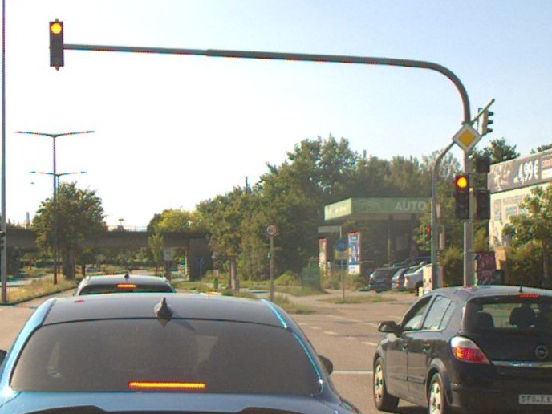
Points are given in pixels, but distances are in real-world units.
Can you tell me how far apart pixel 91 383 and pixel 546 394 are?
8.25 meters

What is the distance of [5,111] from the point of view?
60913 mm

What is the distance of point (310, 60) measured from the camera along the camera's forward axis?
25.1m

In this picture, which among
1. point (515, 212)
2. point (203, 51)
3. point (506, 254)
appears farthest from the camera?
point (515, 212)

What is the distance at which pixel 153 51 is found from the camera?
2472cm

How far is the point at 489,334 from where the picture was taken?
12405 millimetres

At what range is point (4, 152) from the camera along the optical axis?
199ft

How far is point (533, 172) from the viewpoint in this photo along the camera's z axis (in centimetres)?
6414

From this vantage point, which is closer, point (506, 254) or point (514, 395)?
point (514, 395)

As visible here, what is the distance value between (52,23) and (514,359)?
556 inches

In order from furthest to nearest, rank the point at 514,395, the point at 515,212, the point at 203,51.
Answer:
the point at 515,212 → the point at 203,51 → the point at 514,395

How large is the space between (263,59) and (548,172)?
39.2 meters

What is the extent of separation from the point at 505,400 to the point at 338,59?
44.8 ft

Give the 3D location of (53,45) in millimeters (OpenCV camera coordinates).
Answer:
(-4173, -2889, 24205)

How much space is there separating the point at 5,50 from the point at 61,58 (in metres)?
37.9

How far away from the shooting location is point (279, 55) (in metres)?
25.0

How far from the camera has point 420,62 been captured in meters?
25.3

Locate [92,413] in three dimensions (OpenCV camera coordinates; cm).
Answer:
(-64, 69, 446)

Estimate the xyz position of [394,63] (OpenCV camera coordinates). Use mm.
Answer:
(2249, -2612, 25275)

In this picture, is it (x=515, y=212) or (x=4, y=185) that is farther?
(x=515, y=212)

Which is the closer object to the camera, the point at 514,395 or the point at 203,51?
the point at 514,395

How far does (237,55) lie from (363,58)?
2416 millimetres

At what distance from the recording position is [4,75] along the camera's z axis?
60.7 metres
